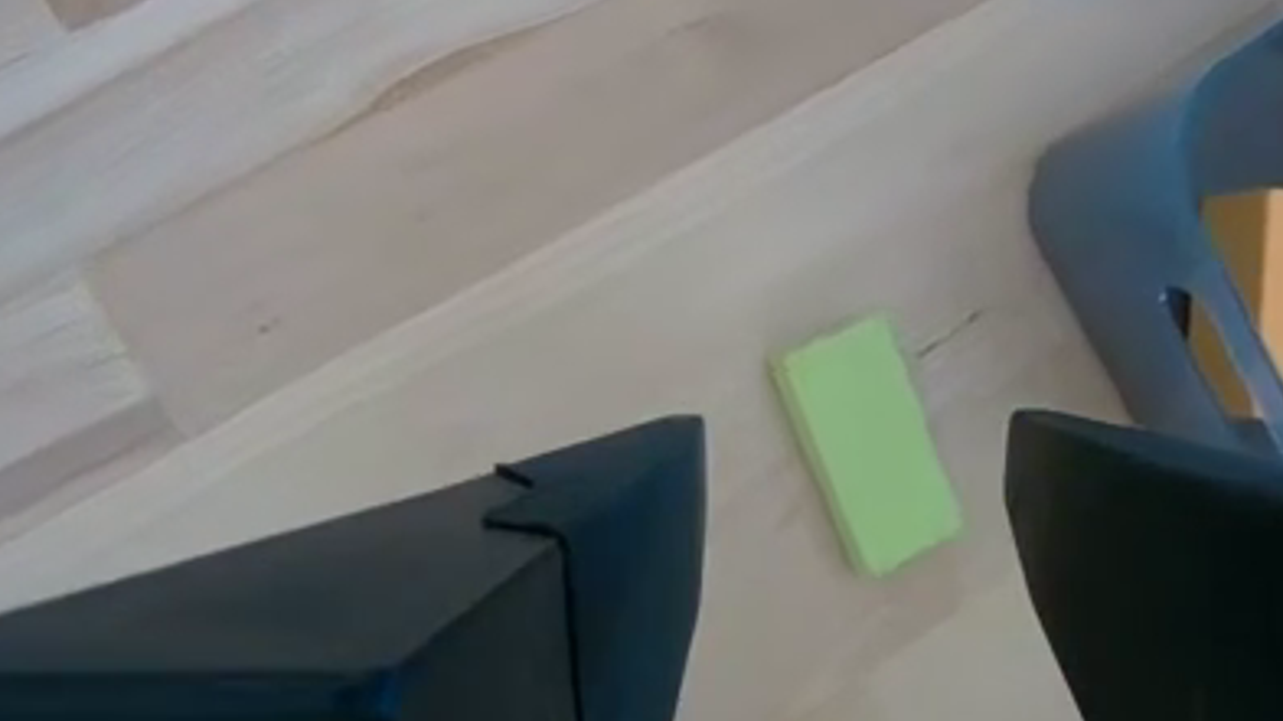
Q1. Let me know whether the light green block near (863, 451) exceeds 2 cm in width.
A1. Yes

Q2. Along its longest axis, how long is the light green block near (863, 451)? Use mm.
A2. 62 mm

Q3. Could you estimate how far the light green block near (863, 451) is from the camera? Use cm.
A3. 26.8 cm

